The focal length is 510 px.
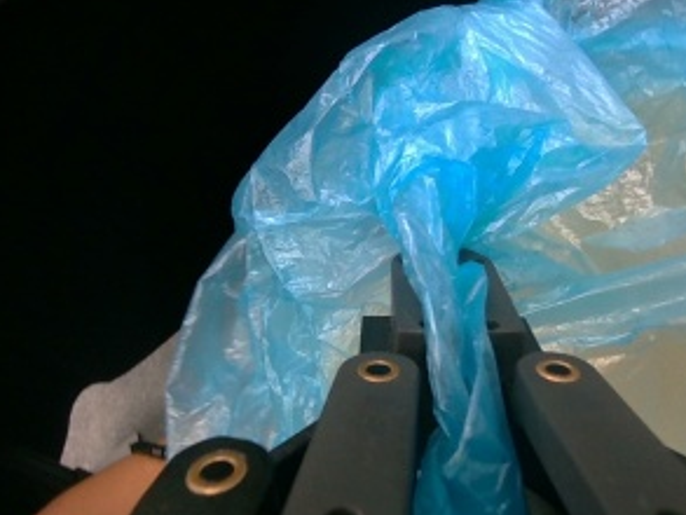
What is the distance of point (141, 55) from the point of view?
105.8 cm

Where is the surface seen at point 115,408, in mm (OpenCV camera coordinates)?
(-719, 482, 1699)

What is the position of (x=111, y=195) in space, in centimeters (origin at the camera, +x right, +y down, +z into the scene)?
(-53.7, -14.5, 124.1)

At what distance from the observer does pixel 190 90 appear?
3.816 ft

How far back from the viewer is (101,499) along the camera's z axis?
444 mm

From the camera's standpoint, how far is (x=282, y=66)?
1.226 metres

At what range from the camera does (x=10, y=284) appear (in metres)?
1.242

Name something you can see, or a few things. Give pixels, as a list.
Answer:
- blue plastic bag (448, 326)

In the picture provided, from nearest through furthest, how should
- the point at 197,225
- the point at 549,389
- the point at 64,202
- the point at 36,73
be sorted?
the point at 549,389, the point at 36,73, the point at 64,202, the point at 197,225

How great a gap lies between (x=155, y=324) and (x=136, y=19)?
939 mm

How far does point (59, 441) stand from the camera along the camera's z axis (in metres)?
1.554

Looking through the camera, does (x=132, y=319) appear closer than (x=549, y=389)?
No

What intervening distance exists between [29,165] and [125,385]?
89.7 centimetres

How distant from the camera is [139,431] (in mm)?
1629

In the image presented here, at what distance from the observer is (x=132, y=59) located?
1.054 m

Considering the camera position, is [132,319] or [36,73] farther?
[132,319]

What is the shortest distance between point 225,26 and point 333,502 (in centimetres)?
119.4

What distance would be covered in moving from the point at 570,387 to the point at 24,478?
1.588 meters
